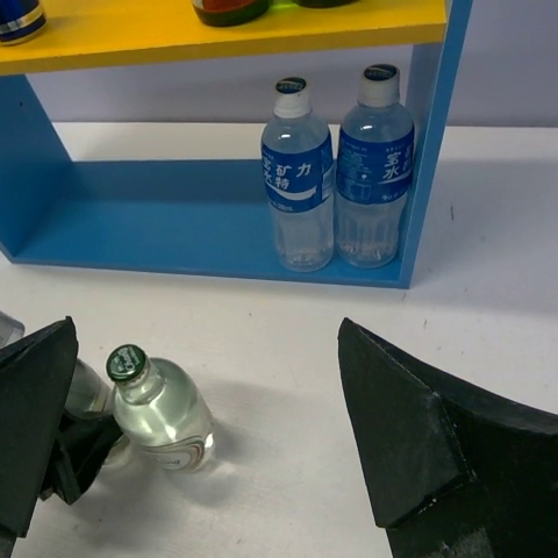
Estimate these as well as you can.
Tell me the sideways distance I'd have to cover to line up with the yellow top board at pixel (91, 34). left: 101 millimeters
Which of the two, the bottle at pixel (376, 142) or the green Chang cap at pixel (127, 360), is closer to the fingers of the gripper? the green Chang cap
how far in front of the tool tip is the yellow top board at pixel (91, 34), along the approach around 298 millimeters
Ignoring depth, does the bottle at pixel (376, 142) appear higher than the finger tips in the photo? yes
